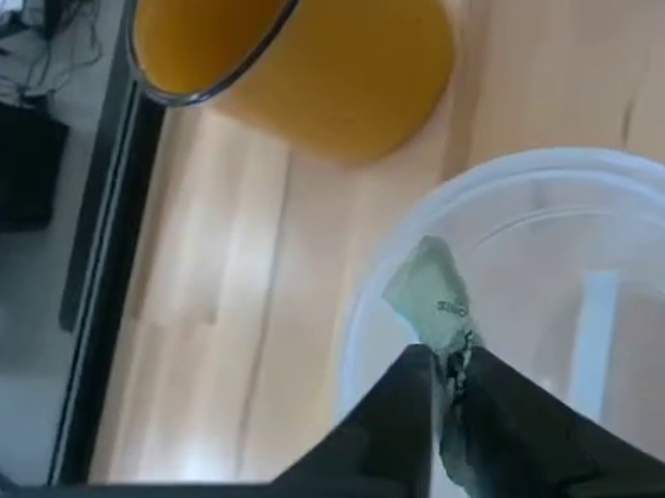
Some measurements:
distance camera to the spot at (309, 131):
0.233 meters
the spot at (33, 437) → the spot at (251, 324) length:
2.372 meters
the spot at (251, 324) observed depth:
0.299 meters
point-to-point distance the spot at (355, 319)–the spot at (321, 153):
0.129 meters
